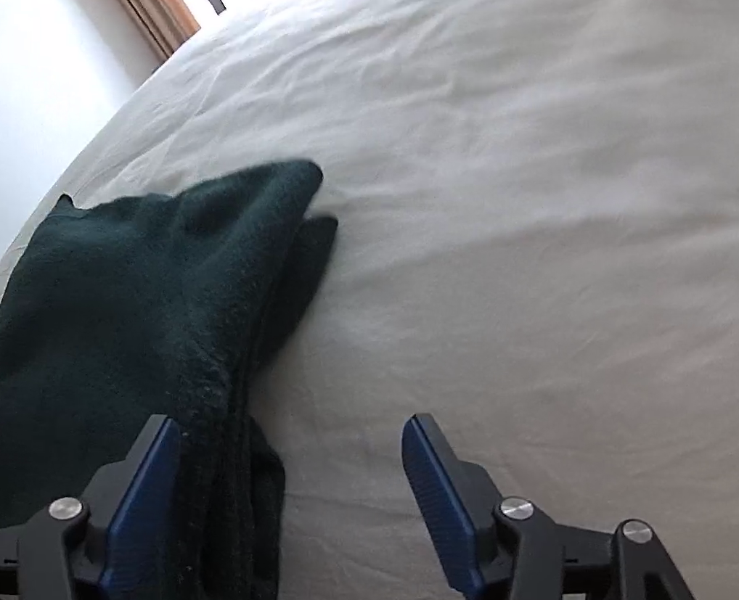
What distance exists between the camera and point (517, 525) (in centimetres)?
7.2

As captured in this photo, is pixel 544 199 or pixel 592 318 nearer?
pixel 592 318

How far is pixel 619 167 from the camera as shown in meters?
0.218

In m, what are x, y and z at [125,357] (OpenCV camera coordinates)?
(-0.109, 0.026, 0.178)

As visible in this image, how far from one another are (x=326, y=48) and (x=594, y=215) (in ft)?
1.549

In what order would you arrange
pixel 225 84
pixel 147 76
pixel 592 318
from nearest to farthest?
pixel 592 318
pixel 225 84
pixel 147 76

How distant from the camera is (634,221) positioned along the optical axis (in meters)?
0.191

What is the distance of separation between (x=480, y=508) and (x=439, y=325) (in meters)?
0.116

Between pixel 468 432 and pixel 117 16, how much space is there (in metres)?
2.578

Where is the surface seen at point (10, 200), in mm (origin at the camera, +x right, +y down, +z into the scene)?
(-1207, -357, 1133)

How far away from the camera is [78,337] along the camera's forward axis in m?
0.198

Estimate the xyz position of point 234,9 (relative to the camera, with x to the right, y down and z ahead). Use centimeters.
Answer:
(-42.1, -101.2, 125.3)

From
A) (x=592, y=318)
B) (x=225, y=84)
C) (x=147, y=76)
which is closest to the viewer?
(x=592, y=318)

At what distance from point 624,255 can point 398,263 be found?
0.112 meters

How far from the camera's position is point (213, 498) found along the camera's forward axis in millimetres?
127

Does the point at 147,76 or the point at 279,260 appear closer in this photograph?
the point at 279,260

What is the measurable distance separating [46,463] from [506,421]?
0.200m

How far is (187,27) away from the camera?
1940 millimetres

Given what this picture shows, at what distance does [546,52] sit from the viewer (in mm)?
343

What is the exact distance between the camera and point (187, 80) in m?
0.684

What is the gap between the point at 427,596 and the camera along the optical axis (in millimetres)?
121

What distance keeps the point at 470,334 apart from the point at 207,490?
0.386 feet

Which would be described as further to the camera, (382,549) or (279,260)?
(279,260)
